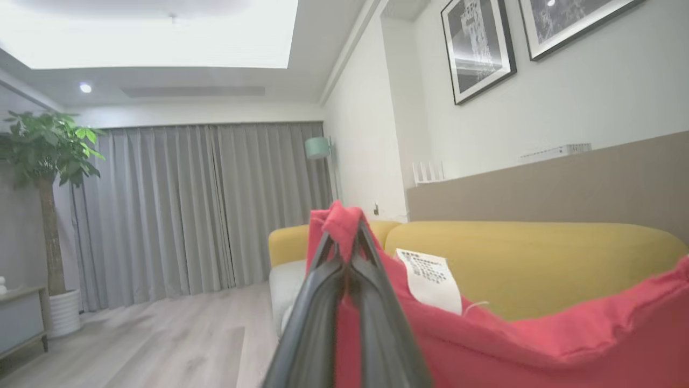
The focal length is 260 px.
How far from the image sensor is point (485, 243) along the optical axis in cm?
85.9

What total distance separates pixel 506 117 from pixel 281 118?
276.7 cm

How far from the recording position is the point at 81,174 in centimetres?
219.8

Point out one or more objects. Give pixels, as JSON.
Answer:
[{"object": "garment", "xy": [539, 345]}, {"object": "potted plant", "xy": [49, 161]}]

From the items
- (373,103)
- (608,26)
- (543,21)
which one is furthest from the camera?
(373,103)

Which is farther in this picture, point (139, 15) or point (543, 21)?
point (139, 15)

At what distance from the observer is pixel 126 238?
9.539 ft

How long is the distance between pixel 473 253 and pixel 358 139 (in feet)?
6.04

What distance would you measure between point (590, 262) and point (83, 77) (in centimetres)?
383.5

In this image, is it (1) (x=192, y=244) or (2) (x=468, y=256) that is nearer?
(2) (x=468, y=256)

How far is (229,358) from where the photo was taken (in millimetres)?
1530

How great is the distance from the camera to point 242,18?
2038mm

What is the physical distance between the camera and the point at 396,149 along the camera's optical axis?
6.149ft

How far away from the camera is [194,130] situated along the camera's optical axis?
3.17m

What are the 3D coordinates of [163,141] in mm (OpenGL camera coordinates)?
(-2147, 764, -3065)

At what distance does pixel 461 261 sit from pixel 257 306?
2040mm

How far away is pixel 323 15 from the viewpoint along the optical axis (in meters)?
2.10

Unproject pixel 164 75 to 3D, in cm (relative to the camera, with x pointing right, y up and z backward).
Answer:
(-184.1, 133.7, -261.8)
